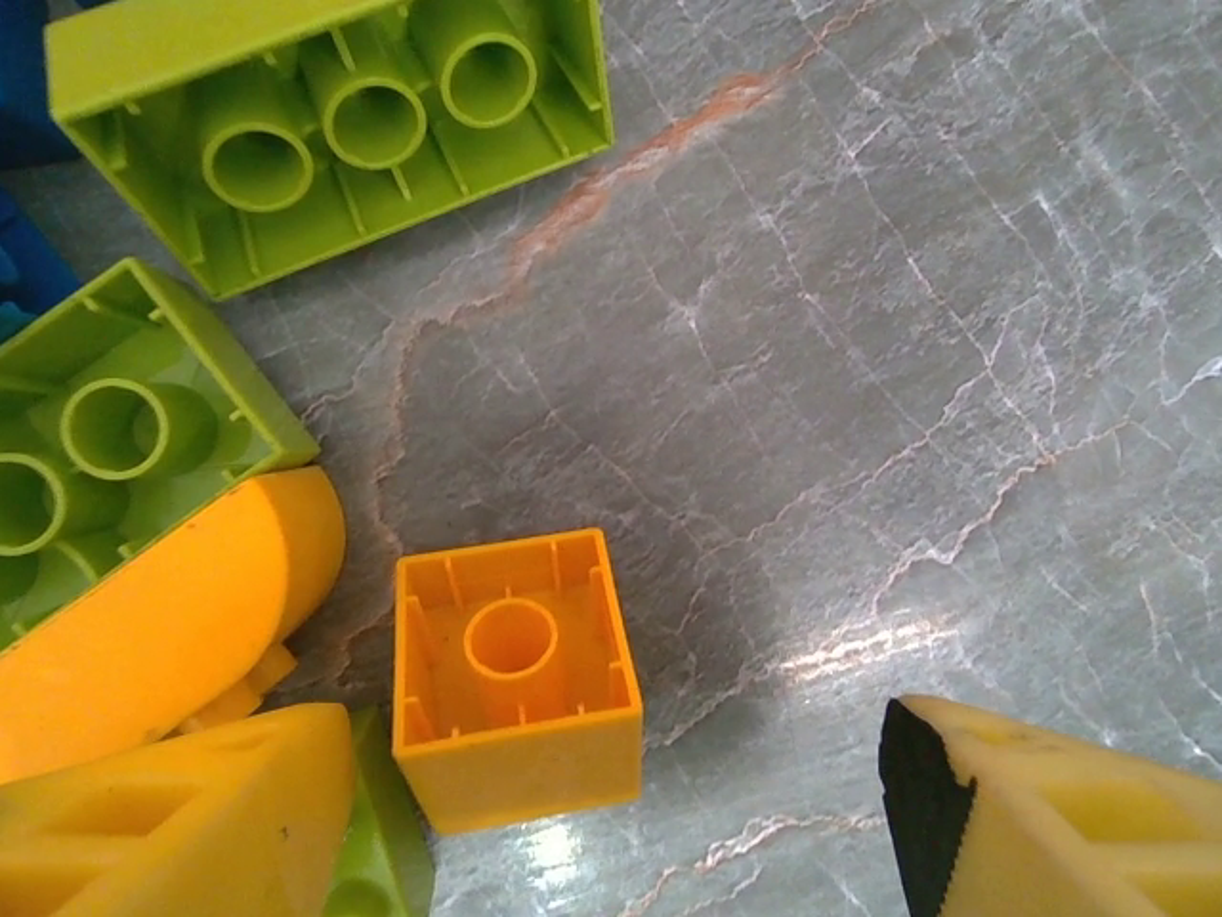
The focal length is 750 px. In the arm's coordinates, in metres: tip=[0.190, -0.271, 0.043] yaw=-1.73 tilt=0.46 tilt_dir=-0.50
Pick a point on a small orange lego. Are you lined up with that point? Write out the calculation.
Small orange lego: pixel (516, 679)
Spot straight below the gripper: (608, 730)
Offset right in the picture ≈ -0.012 m
Offset up in the picture ≈ 0.005 m
Picture right, in the arm's axes = (cos(yaw), sin(yaw)) = (cos(-1.73), sin(-1.73)) = (-0.159, -0.987)
Picture up, in the arm's axes = (-sin(yaw), cos(yaw)) = (0.987, -0.159)
Move = offset right × picture right + offset up × picture up = -0.012 × (-0.159, -0.987) + 0.005 × (0.987, -0.159) = (0.007, 0.011) m
Goal = tip + move = (0.190, -0.271) + (0.007, 0.011) = (0.197, -0.260) m
Distance to move = √(0.007² + 0.011²) = 0.013 m
Lined up (within 0.02 m)? 0.013 < 0.02, so yes
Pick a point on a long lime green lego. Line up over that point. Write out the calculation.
Long lime green lego: pixel (277, 134)
Spot straight below the gripper: (608, 730)
Offset right in the picture ≈ -0.042 m
Offset up in the picture ≈ 0.079 m
Picture right, in the arm's axes = (cos(yaw), sin(yaw)) = (cos(-1.73), sin(-1.73)) = (-0.159, -0.987)
Picture up, in the arm's axes = (-sin(yaw), cos(yaw)) = (0.987, -0.159)
Move = offset right × picture right + offset up × picture up = -0.042 × (-0.159, -0.987) + 0.079 × (0.987, -0.159) = (0.085, 0.029) m
Goal = tip + move = (0.190, -0.271) + (0.085, 0.029) = (0.275, -0.242) m
Distance to move = √(0.085² + 0.029²) = 0.090 m
Lined up to begin with (within 0.02 m)? 0.090 ≥ 0.02, so no
